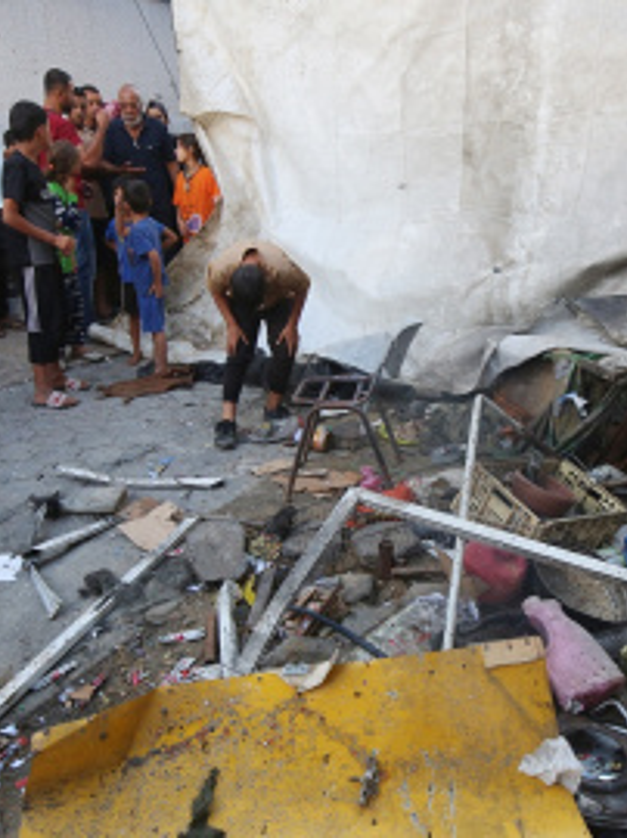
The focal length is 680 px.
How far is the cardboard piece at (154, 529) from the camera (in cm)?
369.9
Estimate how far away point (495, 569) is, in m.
2.893
